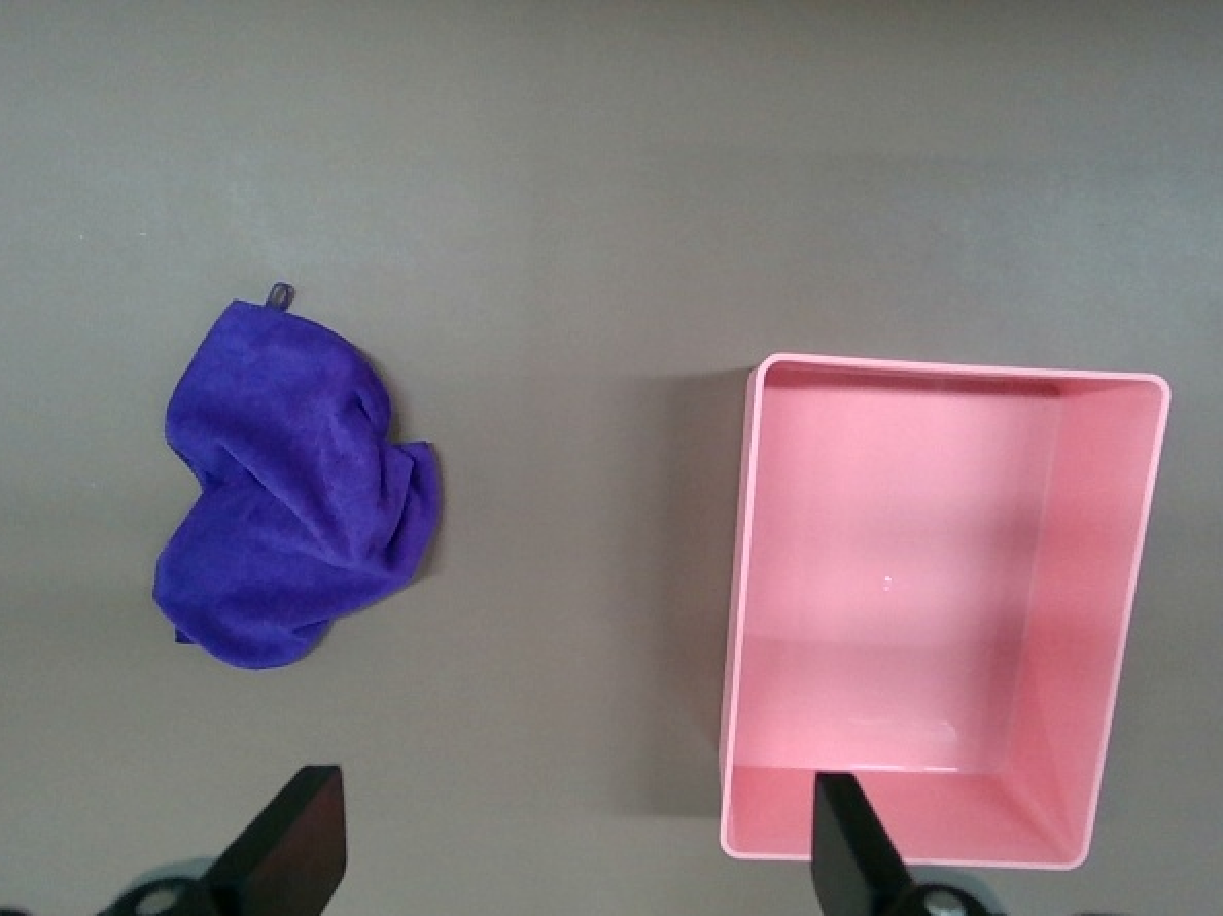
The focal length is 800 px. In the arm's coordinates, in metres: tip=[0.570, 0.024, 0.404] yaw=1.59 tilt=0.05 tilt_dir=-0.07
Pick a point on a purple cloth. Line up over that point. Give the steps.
Purple cloth: at (311, 523)
Where the gripper would land: (620, 488)
Offset right in the image ≈ -0.207 m
Offset up in the image ≈ -0.017 m
Image right, in the arm's axes = (cos(yaw), sin(yaw)) = (cos(1.59), sin(1.59)) = (-0.019, 1.000)
Image up, in the arm's axes = (-sin(yaw), cos(yaw)) = (-1.000, -0.019)
Move = offset right * image right + offset up * image up = -0.207 * (-0.019, 1.000) + (-0.017) * (-1.000, -0.019) = (0.021, -0.207) m
New position = tip + move = (0.570, 0.024) + (0.021, -0.207) = (0.591, -0.183) m
Distance to move = sqrt(0.021^2 + (-0.207)^2) = 0.208 m
Lined up to begin with (within 0.02 m)? 0.208 >= 0.02, so no
